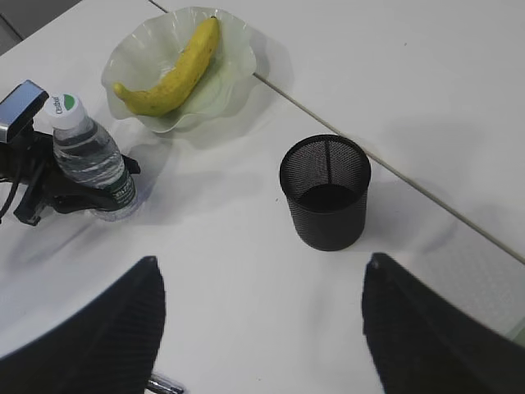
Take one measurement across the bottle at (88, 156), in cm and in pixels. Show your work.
Real size ≈ 5.9 cm
Endpoints: (65, 173), (112, 139)
Size in pixels = sqrt((112 - 65)^2 + (173 - 139)^2) = 58 px
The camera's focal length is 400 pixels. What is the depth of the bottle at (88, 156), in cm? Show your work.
Distance from the camera = focal length * real size / size in pixels = 400 * 5.9 / 58 = 40.7 cm
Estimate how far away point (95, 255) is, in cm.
49.1
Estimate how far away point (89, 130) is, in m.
0.41
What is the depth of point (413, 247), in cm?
42.1
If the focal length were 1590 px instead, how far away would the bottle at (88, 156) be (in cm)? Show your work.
Distance from the camera = focal length * real size / size in pixels = 1590 * 5.9 / 58 = 161.7 cm
